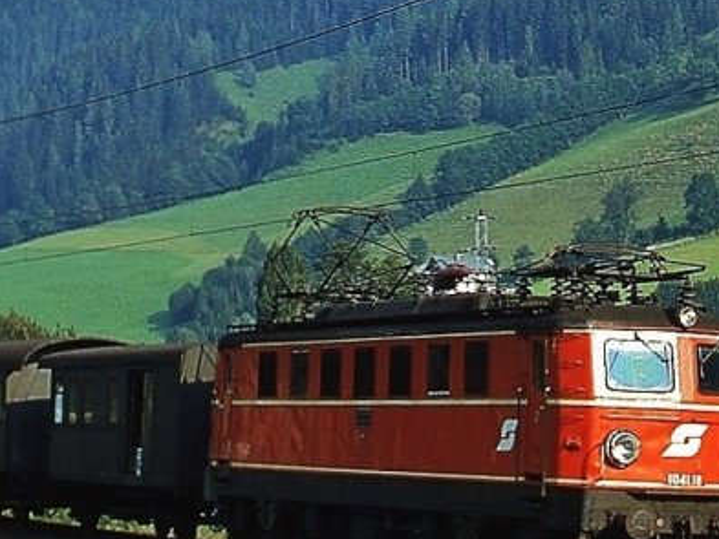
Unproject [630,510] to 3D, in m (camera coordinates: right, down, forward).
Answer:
(3.15, 2.81, 24.63)

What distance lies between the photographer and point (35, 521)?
146 feet

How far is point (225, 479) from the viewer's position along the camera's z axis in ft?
106

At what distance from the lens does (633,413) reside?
2510cm

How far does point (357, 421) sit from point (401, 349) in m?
1.43

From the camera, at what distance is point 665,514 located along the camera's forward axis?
82.4 ft

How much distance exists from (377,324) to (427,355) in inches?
57.5

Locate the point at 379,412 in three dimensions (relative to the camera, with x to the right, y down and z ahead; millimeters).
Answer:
(266, 1885, 28096)

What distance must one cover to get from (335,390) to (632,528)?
5.99 meters

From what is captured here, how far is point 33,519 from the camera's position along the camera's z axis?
1826 inches

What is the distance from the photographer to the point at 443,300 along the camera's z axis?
27.6 m

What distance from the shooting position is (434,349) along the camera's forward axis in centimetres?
2711

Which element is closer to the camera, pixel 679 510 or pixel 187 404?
pixel 679 510

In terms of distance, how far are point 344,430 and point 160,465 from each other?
7046 mm

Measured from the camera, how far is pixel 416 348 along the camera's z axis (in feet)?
90.1

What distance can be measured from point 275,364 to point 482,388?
18.1ft

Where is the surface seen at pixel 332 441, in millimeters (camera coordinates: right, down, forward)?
(-377, 2364, 29227)

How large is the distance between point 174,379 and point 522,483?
1086cm

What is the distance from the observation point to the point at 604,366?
24979 millimetres
